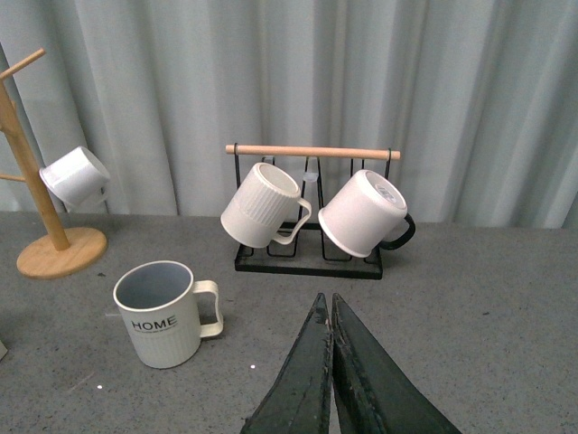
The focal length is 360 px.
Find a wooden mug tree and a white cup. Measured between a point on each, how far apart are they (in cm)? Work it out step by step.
Wooden mug tree: pixel (60, 253), depth: about 58.5 cm
White cup: pixel (368, 207), depth: about 45.2 cm
Gap across the image: about 47.8 cm
Depth gap = 58.5 - 45.2 = 13.3 cm
Distance = sqrt(gap across the image^2 + depth gap^2) = sqrt(47.8^2 + 13.3^2) = 49.6 cm
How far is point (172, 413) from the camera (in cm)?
36.3
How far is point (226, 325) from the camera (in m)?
0.465
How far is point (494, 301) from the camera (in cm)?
50.1
